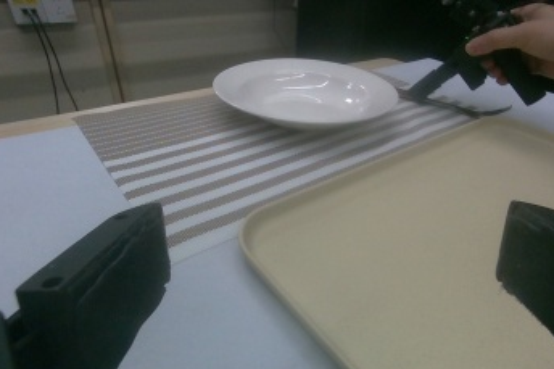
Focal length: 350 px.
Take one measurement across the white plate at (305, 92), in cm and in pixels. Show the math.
Actual size ≈ 20.4 cm
Opposite edges: (213, 88), (396, 100)
Size in pixels = sqrt((396 - 213)^2 + (100 - 88)^2) = 183 px
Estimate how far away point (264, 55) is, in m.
1.741
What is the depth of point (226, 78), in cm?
42.0
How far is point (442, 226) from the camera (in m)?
0.263
